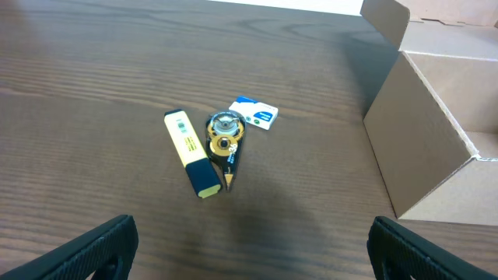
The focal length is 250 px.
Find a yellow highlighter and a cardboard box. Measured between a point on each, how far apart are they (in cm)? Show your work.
Yellow highlighter: at (205, 180), depth: about 23.5 cm
Cardboard box: at (431, 119), depth: about 19.9 cm
Difference across the image: about 19.4 cm
Depth difference = 23.5 - 19.9 = 3.6 cm
Distance = sqrt(difference across the image^2 + depth difference^2) = sqrt(19.4^2 + 3.6^2) = 19.7 cm
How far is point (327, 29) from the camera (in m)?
0.497
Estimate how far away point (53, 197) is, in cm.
22.7
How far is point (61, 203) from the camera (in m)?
0.224
